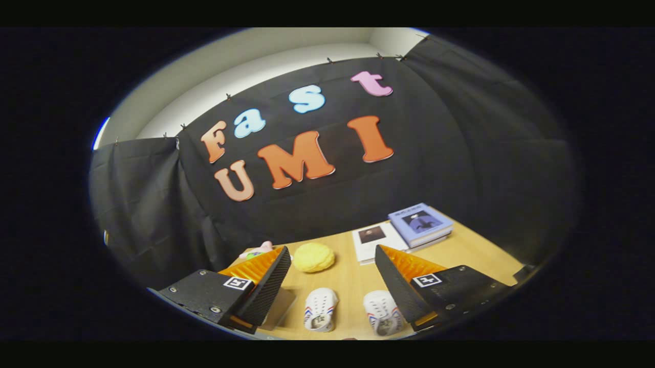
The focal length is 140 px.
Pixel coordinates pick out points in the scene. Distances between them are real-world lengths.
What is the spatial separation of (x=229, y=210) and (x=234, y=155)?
14.55 inches

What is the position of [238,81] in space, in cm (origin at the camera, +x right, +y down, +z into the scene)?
(-67.8, -80.4, 79.2)

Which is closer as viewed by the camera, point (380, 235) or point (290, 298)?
point (290, 298)

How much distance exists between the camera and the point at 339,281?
377 millimetres

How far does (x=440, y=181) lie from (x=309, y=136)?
82.9 cm

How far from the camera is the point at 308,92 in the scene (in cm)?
68.1

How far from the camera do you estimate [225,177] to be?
29.72 inches

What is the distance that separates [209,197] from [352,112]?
3.548 ft

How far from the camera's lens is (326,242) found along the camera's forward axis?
0.636m

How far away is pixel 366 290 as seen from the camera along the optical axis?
1.003 ft

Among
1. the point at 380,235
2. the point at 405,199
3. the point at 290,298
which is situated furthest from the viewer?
the point at 405,199

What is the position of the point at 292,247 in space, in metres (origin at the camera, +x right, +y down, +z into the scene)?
(-0.160, 0.344, 0.680)

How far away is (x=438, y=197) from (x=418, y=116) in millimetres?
508

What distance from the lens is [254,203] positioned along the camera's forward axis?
767mm

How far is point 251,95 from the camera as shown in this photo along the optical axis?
2.253 ft

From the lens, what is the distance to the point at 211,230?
762 millimetres

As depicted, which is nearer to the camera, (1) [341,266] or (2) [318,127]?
(1) [341,266]

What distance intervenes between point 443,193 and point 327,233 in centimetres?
77.7

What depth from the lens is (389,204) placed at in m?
0.718

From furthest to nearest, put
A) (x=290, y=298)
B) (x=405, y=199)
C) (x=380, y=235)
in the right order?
(x=405, y=199)
(x=380, y=235)
(x=290, y=298)

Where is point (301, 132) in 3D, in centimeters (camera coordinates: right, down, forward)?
(-11.3, -25.8, 70.8)

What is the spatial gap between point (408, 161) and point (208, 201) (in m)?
1.313

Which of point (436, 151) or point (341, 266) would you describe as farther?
point (436, 151)
